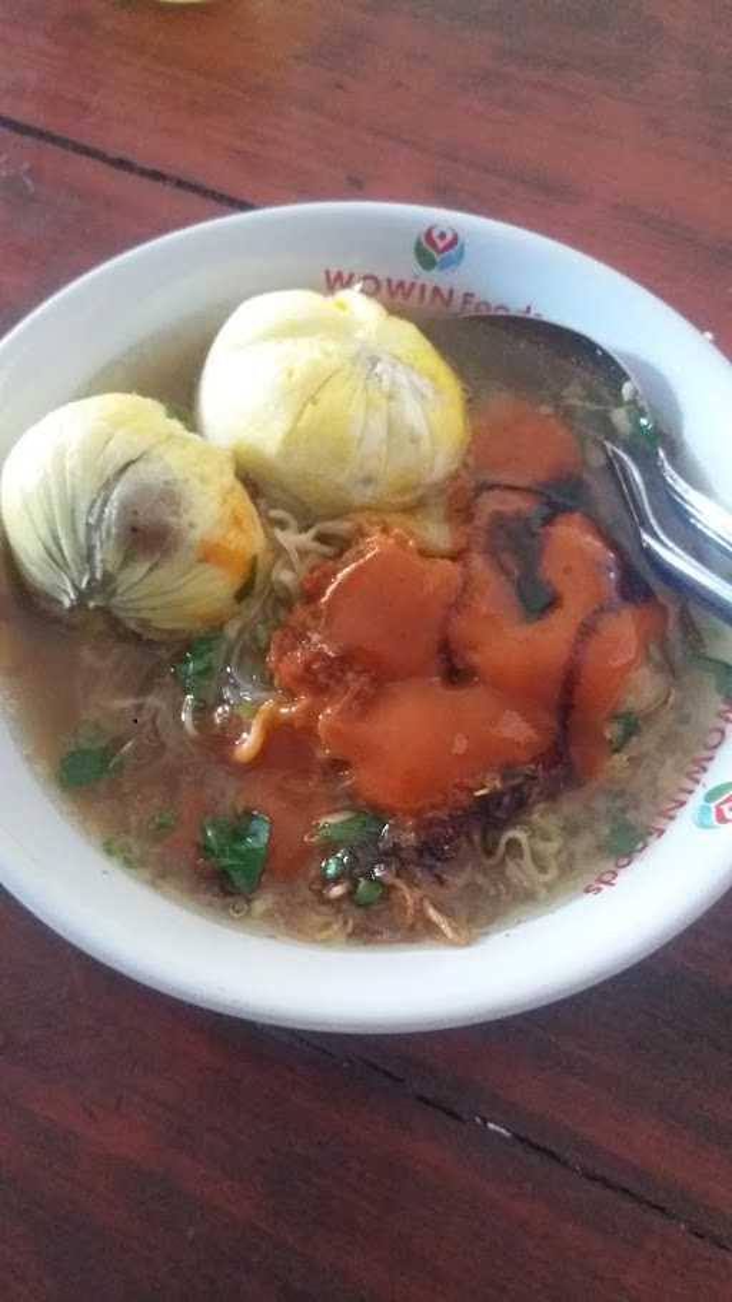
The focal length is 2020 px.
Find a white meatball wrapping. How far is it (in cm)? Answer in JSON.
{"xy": [332, 401], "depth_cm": 45.4}
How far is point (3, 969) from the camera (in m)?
0.444
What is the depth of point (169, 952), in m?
0.418
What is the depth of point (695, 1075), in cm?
43.6
